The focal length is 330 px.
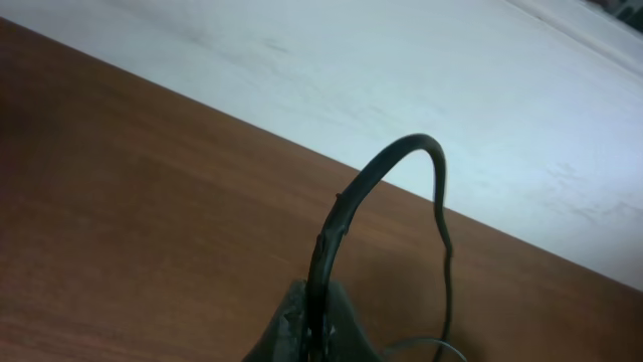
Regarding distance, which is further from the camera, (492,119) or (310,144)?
(310,144)

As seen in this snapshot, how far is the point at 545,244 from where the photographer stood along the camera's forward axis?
72.4 centimetres

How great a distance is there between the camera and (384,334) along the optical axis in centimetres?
48.4

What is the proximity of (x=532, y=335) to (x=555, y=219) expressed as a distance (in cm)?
23.1

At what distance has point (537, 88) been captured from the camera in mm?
459

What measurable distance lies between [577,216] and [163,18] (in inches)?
32.18

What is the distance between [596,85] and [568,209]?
28.3cm

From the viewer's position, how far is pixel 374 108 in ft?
1.747

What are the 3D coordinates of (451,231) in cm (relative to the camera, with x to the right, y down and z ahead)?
(26.0, 10.1, 65.5)

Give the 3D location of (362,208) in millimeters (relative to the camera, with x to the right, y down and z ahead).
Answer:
(73, 49, 600)

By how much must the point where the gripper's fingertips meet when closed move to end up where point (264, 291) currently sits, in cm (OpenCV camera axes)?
(-7.9, 11.8, 35.8)

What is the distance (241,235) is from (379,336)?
251mm

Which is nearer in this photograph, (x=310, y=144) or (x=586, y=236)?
(x=310, y=144)

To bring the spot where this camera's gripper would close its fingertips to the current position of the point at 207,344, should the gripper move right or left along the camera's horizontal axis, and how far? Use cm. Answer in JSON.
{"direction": "left", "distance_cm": 13.8}

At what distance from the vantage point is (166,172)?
0.494 metres

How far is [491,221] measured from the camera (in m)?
0.696

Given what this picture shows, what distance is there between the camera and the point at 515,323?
59.0cm

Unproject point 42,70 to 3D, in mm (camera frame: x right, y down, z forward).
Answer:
(-442, -175, 510)

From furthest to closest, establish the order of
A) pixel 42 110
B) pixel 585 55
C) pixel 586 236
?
pixel 586 236, pixel 42 110, pixel 585 55

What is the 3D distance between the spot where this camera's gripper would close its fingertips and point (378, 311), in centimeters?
44.7

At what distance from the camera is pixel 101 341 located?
356 mm

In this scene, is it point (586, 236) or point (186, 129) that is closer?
point (186, 129)

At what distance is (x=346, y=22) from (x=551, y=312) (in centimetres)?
66.4

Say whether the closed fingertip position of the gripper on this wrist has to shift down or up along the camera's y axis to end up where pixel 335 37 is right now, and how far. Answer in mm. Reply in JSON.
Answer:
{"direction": "up", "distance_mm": 236}

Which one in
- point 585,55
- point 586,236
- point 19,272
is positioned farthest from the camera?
point 586,236

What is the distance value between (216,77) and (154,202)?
22.7cm

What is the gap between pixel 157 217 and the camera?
1.482 ft
